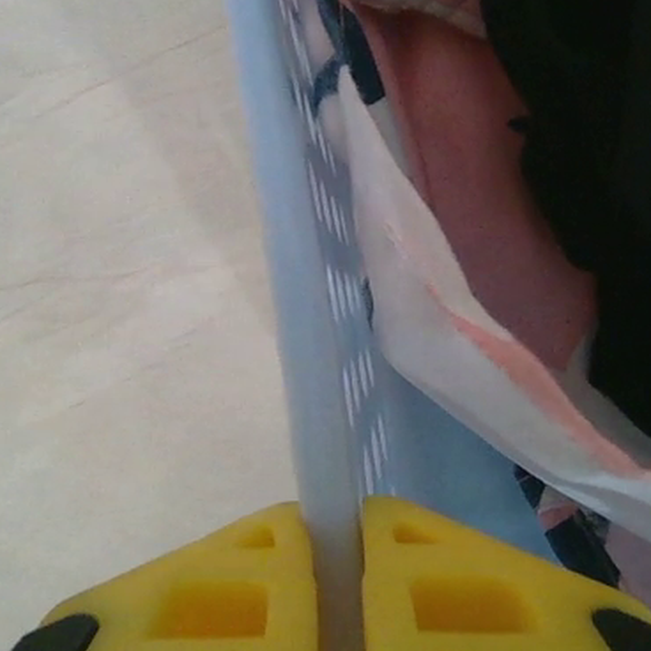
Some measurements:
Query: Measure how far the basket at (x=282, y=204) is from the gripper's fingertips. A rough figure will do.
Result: That's about 5 cm.
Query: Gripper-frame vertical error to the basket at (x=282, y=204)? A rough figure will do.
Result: It's 4 cm up in the gripper's frame.
